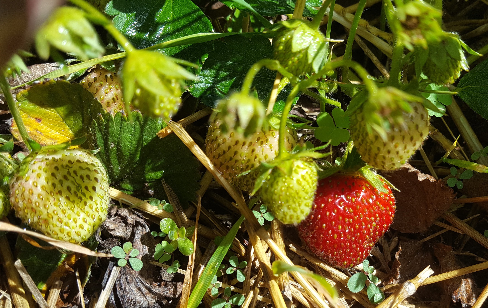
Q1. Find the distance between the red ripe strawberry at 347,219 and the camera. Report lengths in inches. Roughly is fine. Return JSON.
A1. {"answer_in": 7}

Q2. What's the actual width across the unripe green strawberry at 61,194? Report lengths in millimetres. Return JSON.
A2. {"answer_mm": 28}

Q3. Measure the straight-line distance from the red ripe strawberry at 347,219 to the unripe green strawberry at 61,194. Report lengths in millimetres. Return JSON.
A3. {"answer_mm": 86}

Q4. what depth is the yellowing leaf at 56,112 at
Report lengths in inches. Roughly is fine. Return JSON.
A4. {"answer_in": 8}

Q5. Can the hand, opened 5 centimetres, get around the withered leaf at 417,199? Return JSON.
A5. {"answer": true}

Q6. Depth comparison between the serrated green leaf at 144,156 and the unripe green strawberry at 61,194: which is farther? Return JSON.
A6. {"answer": "serrated green leaf"}

